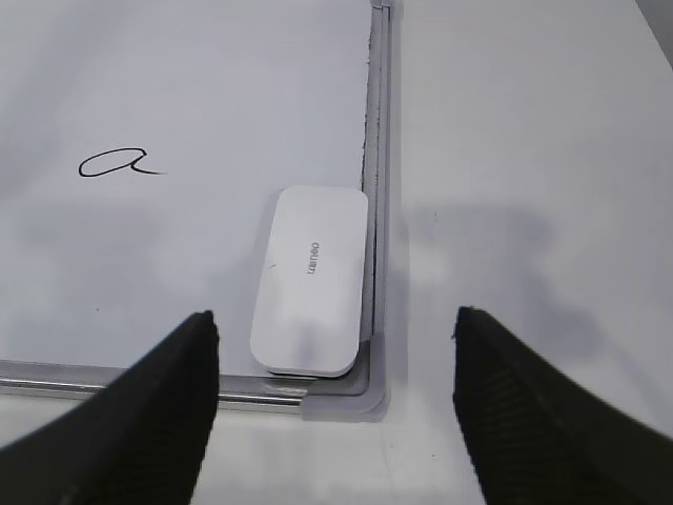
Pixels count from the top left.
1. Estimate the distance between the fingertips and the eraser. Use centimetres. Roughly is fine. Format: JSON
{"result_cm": 19}
